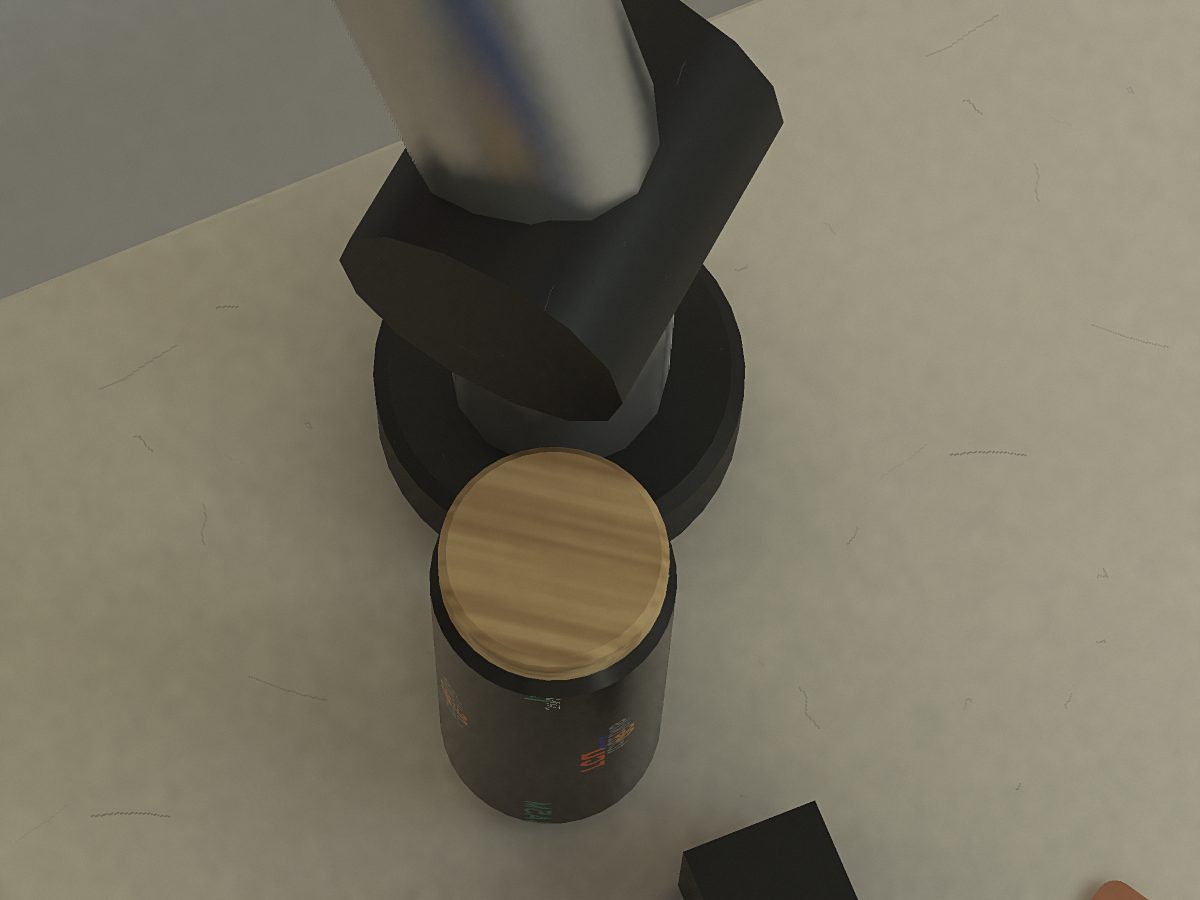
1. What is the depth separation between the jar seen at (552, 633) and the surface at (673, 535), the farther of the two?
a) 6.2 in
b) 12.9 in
a
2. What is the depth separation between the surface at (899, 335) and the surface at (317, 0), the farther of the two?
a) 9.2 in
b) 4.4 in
a
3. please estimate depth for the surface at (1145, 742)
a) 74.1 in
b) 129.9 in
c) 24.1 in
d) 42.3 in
d
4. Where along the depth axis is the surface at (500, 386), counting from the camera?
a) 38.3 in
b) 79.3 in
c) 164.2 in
a
